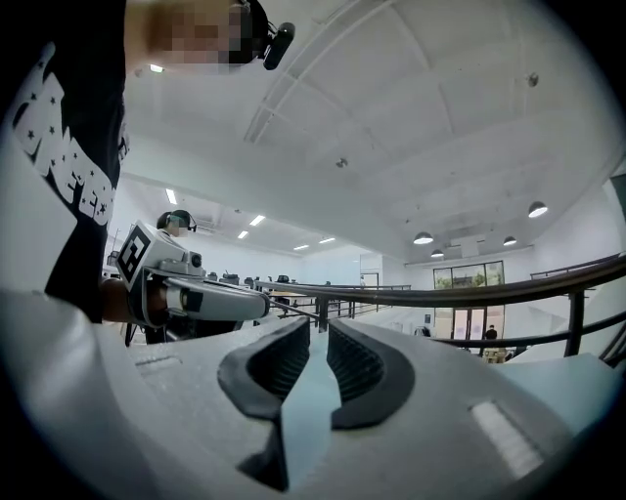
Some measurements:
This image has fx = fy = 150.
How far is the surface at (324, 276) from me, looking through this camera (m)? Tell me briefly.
About 6.90 m from the camera.
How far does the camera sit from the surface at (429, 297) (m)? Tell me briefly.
Approximately 0.57 m.
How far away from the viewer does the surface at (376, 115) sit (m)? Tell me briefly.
Looks like 2.07 m.
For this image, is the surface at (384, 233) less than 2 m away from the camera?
nope
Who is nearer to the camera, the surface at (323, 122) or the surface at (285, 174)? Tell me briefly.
Looks like the surface at (323, 122).
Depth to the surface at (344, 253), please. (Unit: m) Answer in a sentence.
The depth is 6.71 m.
